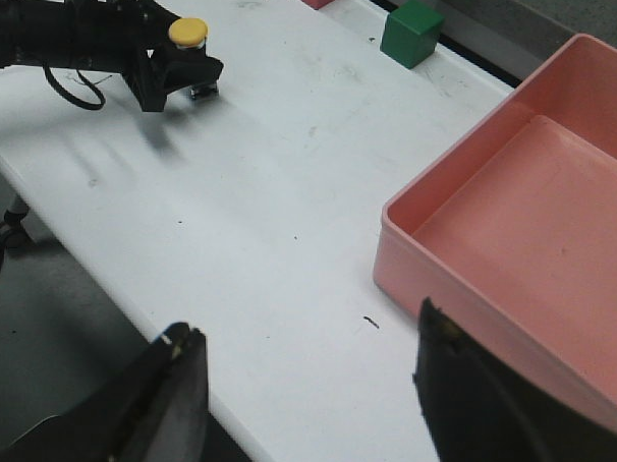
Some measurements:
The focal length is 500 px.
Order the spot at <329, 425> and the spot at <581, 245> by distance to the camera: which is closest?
spot at <329, 425>
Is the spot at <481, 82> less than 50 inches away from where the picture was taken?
yes
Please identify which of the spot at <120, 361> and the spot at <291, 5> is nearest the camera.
spot at <291, 5>
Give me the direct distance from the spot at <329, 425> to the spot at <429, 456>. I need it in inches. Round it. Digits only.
3
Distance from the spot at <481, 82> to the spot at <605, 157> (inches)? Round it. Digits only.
6
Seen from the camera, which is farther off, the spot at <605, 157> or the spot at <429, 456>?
spot at <605, 157>
